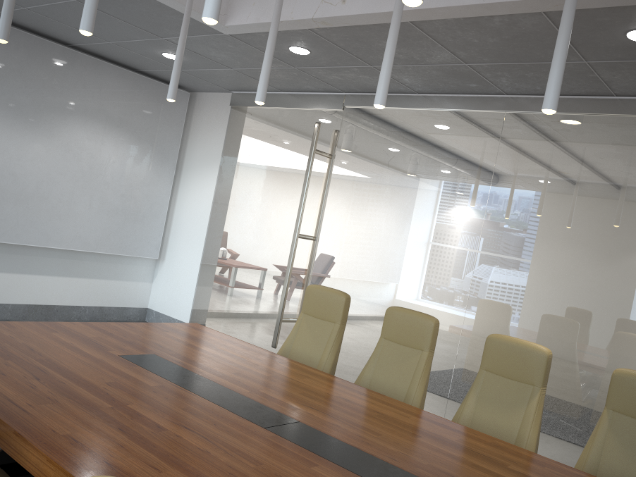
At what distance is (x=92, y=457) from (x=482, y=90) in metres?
5.12

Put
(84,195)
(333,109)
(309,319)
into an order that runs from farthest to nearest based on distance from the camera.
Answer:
1. (84,195)
2. (333,109)
3. (309,319)

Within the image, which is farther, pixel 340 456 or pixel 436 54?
pixel 436 54

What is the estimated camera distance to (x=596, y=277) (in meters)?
5.49

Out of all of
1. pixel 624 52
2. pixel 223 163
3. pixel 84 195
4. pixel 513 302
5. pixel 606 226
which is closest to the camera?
pixel 624 52

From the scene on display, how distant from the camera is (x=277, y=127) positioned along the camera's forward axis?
318 inches

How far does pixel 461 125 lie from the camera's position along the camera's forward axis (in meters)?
6.45

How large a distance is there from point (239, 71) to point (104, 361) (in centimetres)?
469

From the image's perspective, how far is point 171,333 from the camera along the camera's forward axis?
4.57m

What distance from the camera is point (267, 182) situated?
8.07 metres

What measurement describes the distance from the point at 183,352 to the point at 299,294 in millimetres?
3530

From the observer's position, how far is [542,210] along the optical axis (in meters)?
5.84

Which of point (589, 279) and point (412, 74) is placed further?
point (412, 74)

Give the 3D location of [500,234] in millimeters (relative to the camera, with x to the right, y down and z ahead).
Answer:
(1766, -34, 6064)

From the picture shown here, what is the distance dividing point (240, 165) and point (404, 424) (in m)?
5.58

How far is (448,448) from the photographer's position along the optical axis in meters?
3.17

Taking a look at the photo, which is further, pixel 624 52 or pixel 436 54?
pixel 436 54

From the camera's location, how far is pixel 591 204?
558 centimetres

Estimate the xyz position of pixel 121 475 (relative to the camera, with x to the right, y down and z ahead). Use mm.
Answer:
(-672, 813, 2132)

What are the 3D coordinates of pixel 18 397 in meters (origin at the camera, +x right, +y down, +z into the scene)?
(-1.29, 0.68, 2.68)

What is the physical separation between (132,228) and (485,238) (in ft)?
16.2

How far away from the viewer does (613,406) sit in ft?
12.1

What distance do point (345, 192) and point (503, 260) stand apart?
2061 mm
